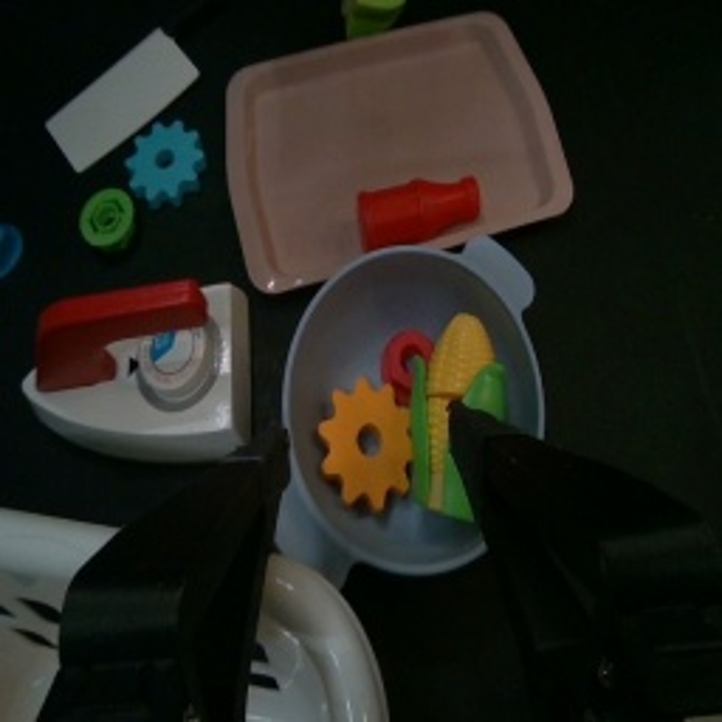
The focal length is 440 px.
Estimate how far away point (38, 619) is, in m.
0.193
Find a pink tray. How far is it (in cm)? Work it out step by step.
Pixel: (452, 100)
Opposite edges: (229, 188), (545, 104)
Apparent size = sqrt((545 - 229)**2 + (188 - 104)**2) = 327 px
Real size ~ 23.6 cm
Depth = focal length * real size / apparent size = 440 * 23.6 / 327 = 31.8 cm
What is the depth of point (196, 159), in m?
0.320
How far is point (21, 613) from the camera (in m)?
0.190
